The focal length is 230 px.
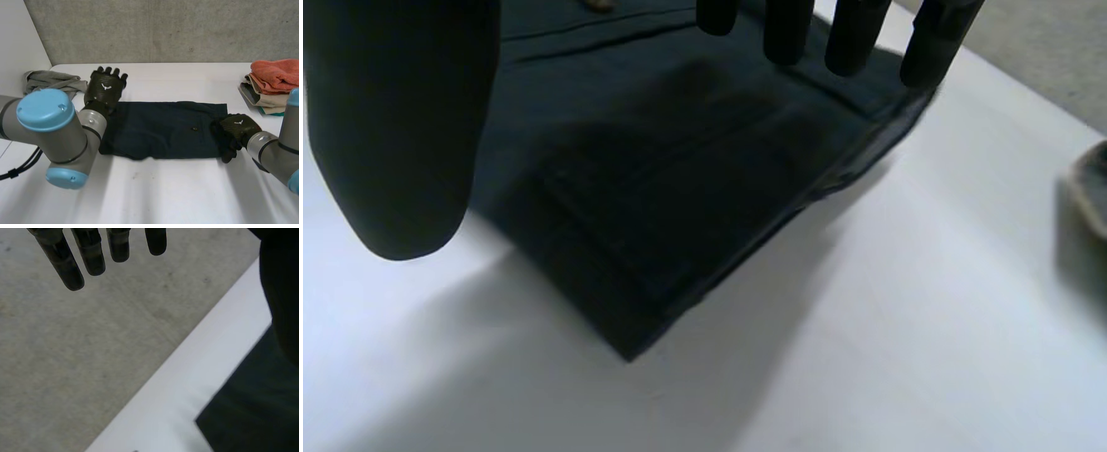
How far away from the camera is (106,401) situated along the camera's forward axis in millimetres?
634

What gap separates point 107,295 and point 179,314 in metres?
0.218

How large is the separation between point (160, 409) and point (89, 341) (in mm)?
283

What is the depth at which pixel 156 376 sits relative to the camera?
0.625m

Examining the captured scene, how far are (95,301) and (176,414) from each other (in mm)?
380

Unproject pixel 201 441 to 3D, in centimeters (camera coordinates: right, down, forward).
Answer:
(6.9, 13.4, 29.3)

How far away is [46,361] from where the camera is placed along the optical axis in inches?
23.46

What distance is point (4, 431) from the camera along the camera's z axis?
57.9 cm

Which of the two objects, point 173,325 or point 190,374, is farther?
point 173,325

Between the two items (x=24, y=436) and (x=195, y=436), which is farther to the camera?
(x=24, y=436)

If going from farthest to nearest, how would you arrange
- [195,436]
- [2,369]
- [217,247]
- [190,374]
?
1. [217,247]
2. [2,369]
3. [190,374]
4. [195,436]

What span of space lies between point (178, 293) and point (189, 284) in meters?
0.047

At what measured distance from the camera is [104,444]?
0.546m

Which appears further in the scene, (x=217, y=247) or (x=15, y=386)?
(x=217, y=247)

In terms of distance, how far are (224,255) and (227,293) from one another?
0.410ft

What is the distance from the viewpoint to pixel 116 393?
0.640 m

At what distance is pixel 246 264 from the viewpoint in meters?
0.728

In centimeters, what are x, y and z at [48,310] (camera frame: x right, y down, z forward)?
(-25.9, -7.6, 59.3)

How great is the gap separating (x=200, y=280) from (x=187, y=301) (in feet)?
0.256

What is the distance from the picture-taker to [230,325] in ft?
1.625

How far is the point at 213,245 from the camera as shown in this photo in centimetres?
69.8

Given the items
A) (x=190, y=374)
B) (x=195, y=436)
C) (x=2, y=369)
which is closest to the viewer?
(x=195, y=436)

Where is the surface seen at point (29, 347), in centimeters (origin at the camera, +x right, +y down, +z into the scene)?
(-30.2, 1.8, 58.6)
